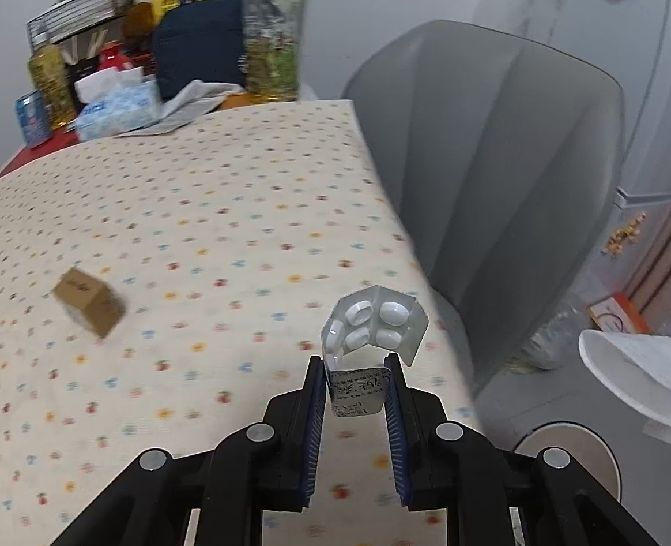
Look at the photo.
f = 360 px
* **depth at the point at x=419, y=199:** 23.8 inches
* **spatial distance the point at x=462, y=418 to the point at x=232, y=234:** 8.5 inches
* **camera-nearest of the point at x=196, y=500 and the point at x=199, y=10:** The point at x=196, y=500
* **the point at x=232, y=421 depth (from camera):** 6.8 inches
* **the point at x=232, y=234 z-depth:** 11.0 inches
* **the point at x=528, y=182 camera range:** 17.1 inches
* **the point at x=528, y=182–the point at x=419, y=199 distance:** 8.3 inches
